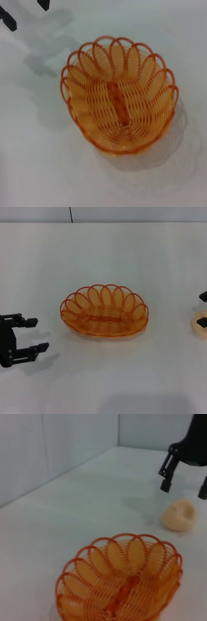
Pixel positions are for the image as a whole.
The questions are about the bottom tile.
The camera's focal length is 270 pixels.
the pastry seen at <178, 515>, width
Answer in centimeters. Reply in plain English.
The physical width of the pastry seen at <178, 515> comes out to 6.1 cm.

